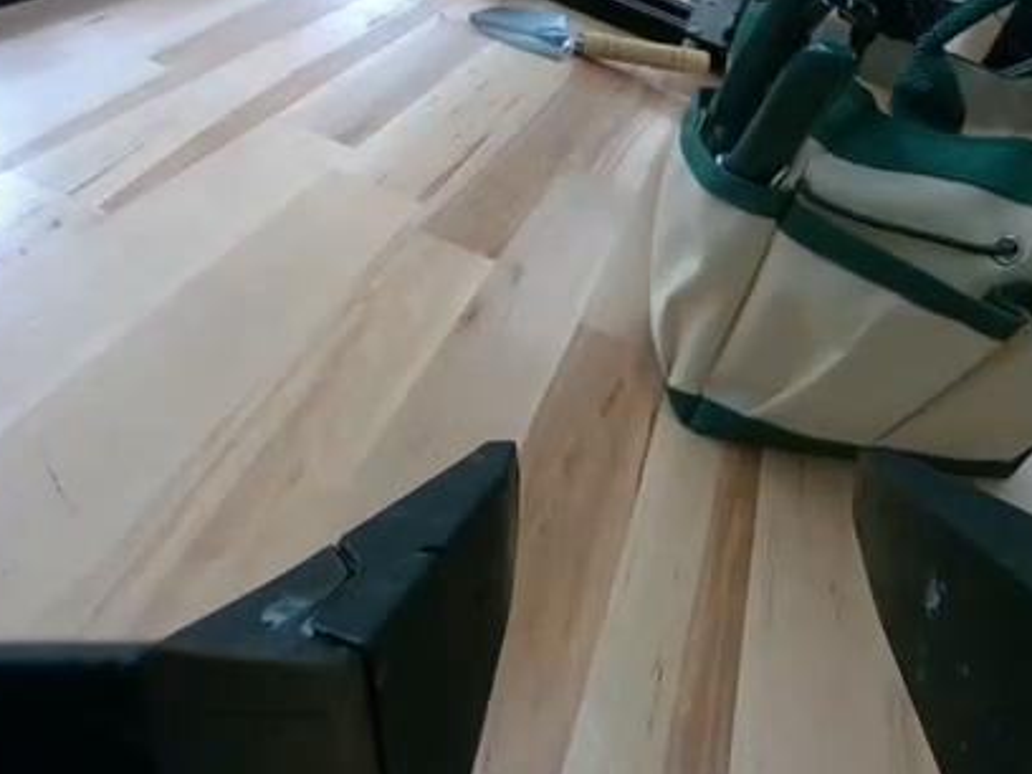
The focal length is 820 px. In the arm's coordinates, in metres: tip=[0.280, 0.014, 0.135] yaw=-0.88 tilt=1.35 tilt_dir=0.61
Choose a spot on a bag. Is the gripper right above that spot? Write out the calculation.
Bag: at (949, 241)
Going straight down, the gripper lands: below the image
Error right in the image ≈ 0.097 m
Error up in the image ≈ 0.146 m
Image right, in the arm's axes = (cos(yaw), sin(yaw)) = (cos(-0.88), sin(-0.88)) = (0.637, -0.771)
Image up, in the arm's axes = (-sin(yaw), cos(yaw)) = (0.771, 0.637)
Move = error right × image right + error up × image up = 0.097 × (0.637, -0.771) + 0.146 × (0.771, 0.637) = (0.174, 0.018) m
Target = tip + move = (0.280, 0.014) + (0.174, 0.018) = (0.454, 0.032) m
Length of the move = √(0.174² + 0.018²) = 0.175 m
Lined up (within 0.02 m)? 0.175 ≥ 0.02, so no
